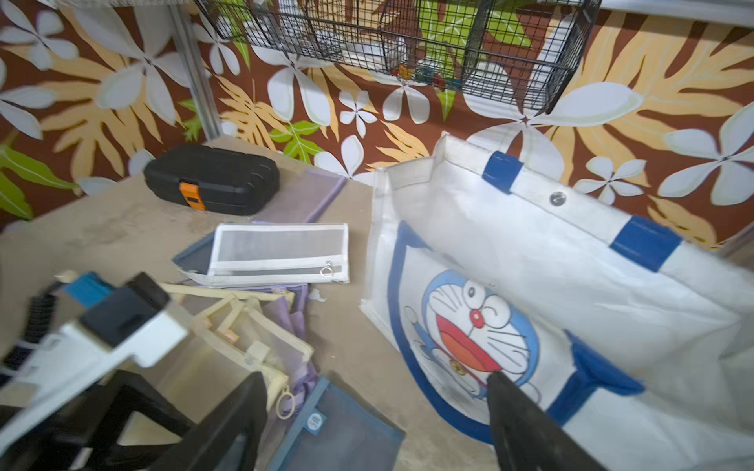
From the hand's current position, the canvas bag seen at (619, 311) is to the right.
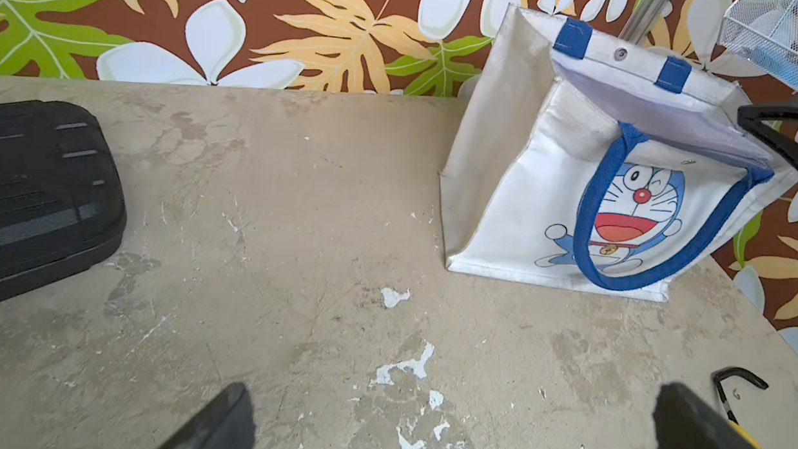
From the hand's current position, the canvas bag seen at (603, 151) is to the right.
